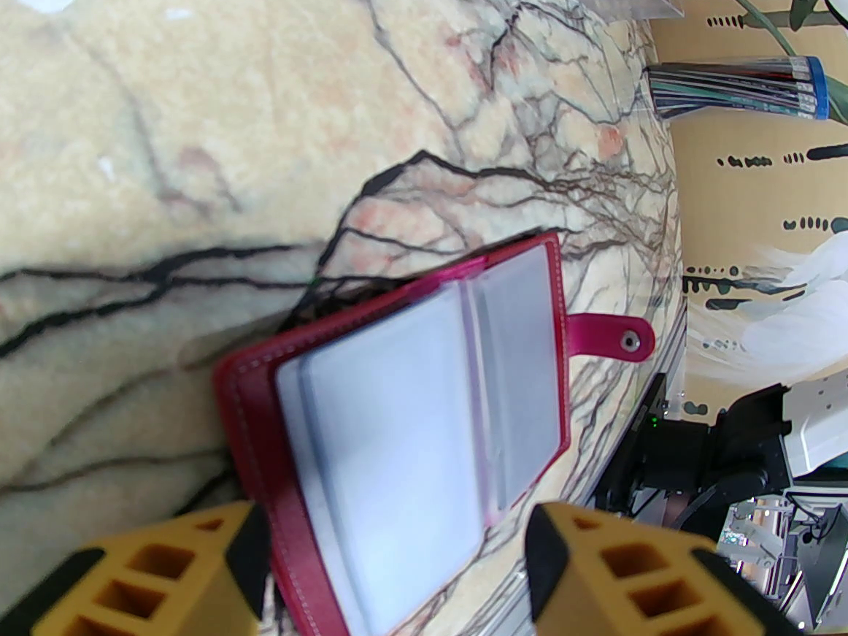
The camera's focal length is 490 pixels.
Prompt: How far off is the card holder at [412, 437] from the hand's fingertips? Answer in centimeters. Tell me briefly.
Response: The card holder at [412, 437] sits 3.4 centimetres from the gripper's fingertips.

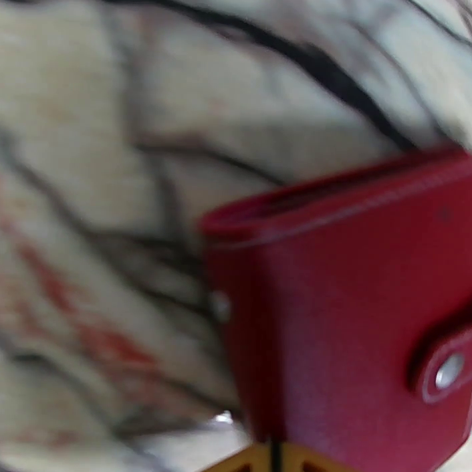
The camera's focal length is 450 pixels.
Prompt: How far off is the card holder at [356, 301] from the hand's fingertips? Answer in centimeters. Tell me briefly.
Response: The card holder at [356, 301] sits 4.0 centimetres from the gripper's fingertips.

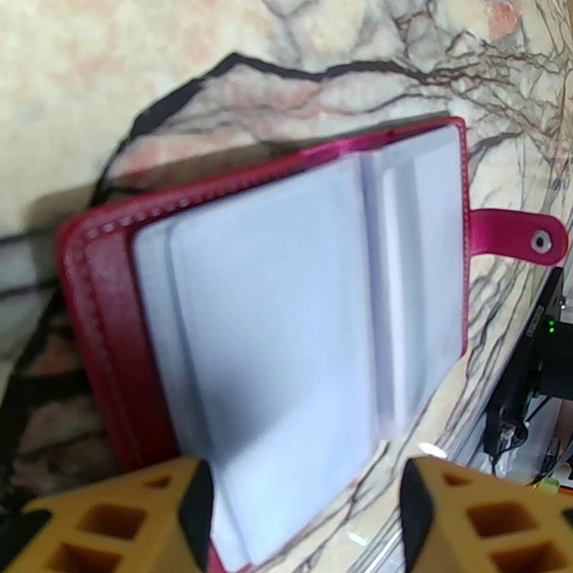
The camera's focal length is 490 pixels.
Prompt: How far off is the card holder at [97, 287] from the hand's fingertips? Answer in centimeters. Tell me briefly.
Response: The card holder at [97, 287] sits 5.1 centimetres from the gripper's fingertips.

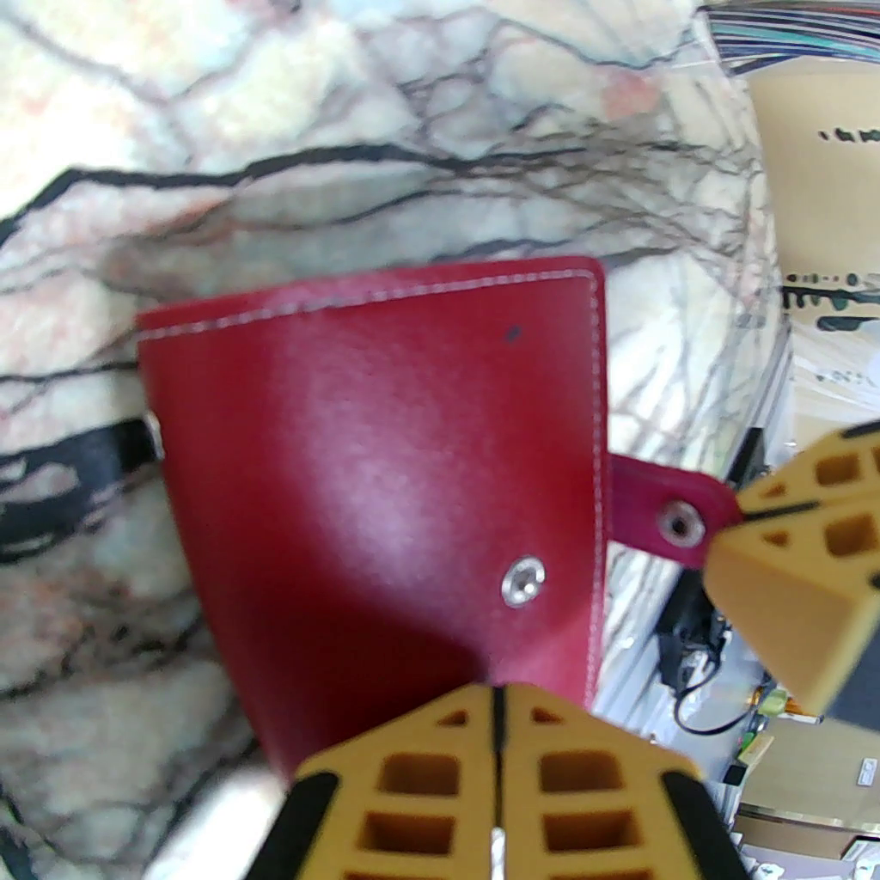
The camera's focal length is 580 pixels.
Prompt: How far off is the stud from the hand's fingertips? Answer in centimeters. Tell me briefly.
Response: The stud sits 2.1 centimetres from the gripper's fingertips.

